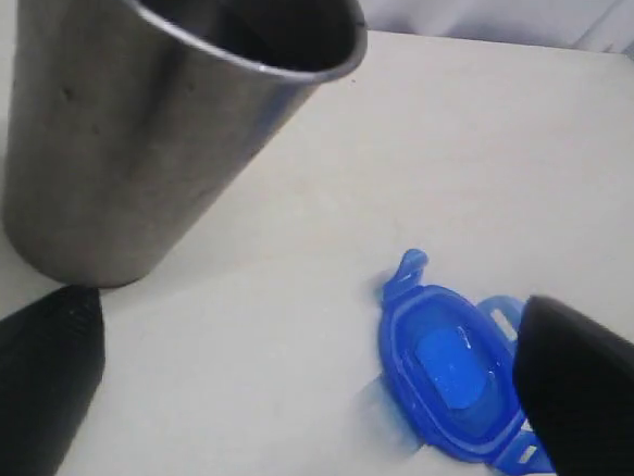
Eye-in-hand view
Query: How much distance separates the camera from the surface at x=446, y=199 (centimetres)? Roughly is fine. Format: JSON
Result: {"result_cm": 36}
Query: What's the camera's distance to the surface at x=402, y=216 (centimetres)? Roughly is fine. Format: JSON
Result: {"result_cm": 32}
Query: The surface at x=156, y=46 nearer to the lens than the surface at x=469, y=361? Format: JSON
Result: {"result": true}
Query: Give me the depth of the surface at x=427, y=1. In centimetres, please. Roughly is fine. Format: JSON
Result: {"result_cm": 49}
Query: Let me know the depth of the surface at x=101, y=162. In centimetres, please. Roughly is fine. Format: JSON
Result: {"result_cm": 14}
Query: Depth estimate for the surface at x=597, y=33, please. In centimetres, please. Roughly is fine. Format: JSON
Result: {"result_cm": 77}
